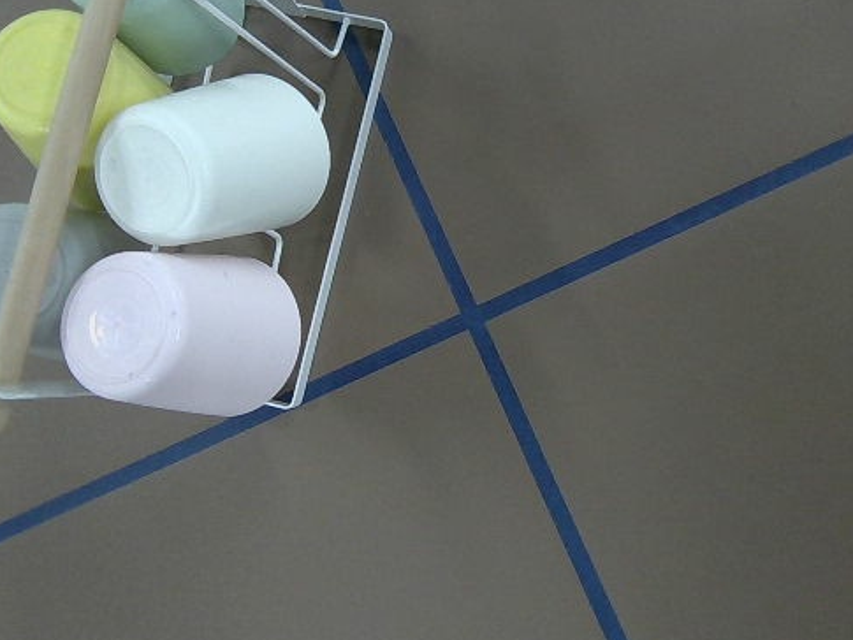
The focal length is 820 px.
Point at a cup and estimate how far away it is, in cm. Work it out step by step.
Pixel: (226, 157)
Endpoints: (97, 181), (325, 140)
Apparent span = sqrt((325 - 97)^2 + (181 - 140)^2) = 232 px
Actual span ≈ 10.1 cm
Depth = focal length * actual span / apparent span = 820 * 10.1 / 232 = 35.7 cm
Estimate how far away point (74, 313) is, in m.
0.32
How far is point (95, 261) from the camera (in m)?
0.34
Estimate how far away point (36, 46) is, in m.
0.34
